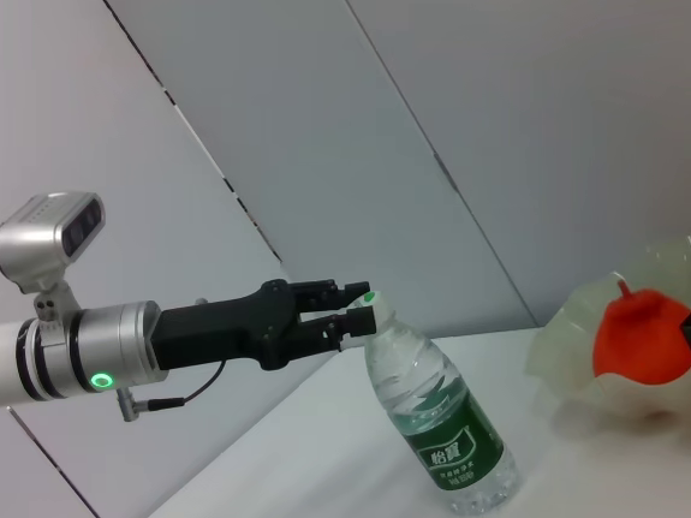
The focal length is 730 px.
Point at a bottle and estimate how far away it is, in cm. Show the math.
Pixel: (444, 420)
Edge pixels: (362, 296), (494, 504)
Apparent size = sqrt((494 - 362)**2 + (504 - 296)**2) = 246 px
Actual size ~ 18.2 cm
Depth = focal length * actual size / apparent size = 730 * 18.2 / 246 = 54.0 cm
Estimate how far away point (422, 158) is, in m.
0.776
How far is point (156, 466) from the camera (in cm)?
96.3
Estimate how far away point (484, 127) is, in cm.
69.7
